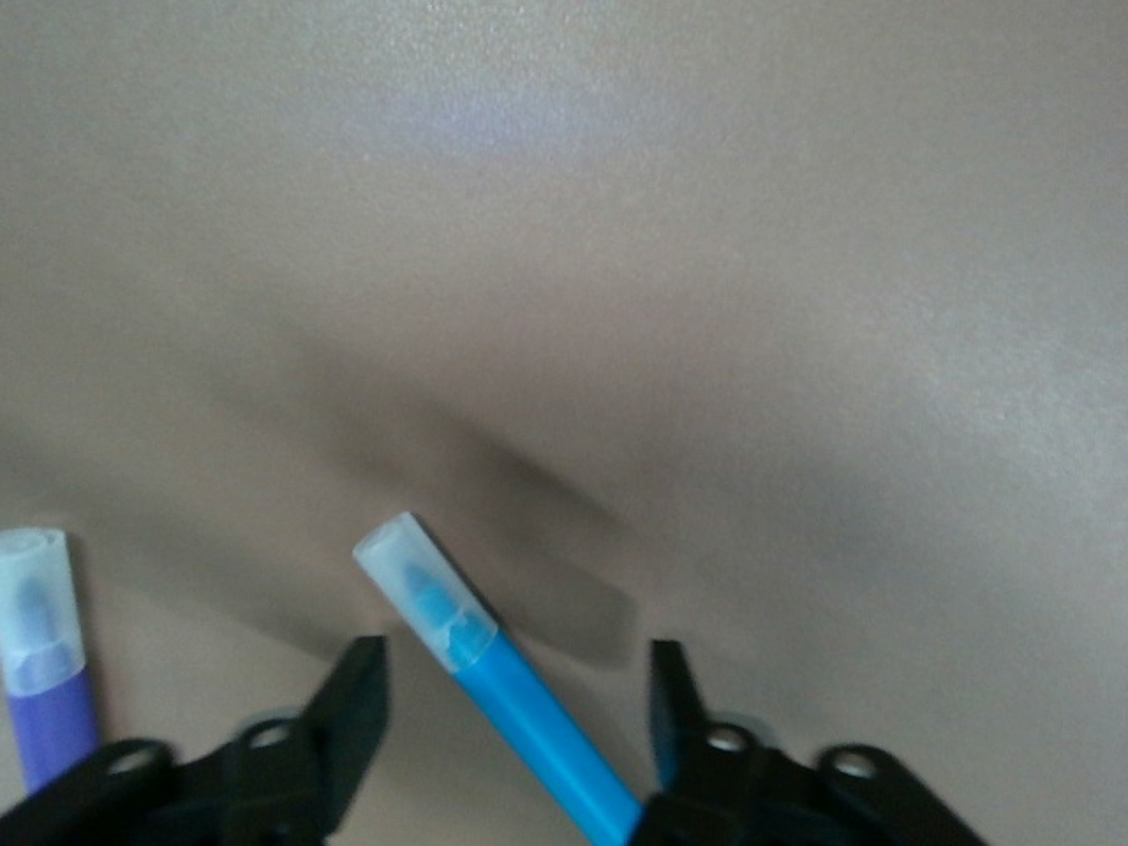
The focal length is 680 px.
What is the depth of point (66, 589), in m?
0.16
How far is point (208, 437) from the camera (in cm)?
14.8
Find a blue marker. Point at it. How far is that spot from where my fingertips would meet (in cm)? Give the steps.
Where the fingertips would meet: pixel (523, 674), depth ≈ 16.4 cm
Blue marker: pixel (503, 690), depth ≈ 15.9 cm
Forward = object depth - fingertip depth = 15.9 - 16.4 = -0.5 cm
Right of the fingertips ≈ -0.4 cm
Down from the fingertips ≈ 0.2 cm
Total distance = sqrt(forward^2 + right^2 + down^2) = sqrt((-0.5)^2 + (-0.4)^2 + 0.2^2) = 0.7 cm
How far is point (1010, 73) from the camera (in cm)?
12.7
